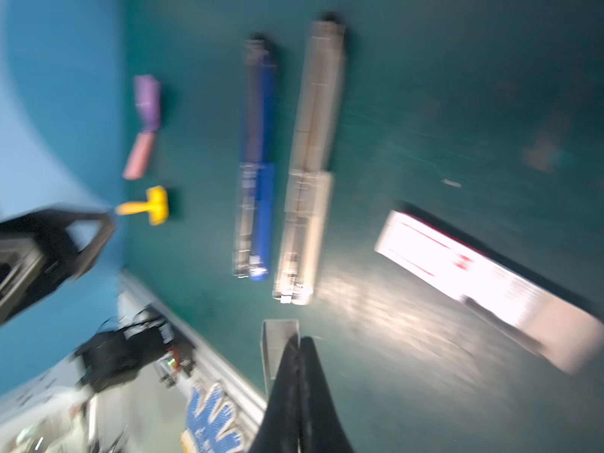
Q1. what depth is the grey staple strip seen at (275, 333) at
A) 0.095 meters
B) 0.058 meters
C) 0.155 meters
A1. A

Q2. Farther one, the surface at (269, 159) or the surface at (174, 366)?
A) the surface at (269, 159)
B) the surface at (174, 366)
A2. B

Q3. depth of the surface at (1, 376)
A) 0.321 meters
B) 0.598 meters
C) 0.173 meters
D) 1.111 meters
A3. B

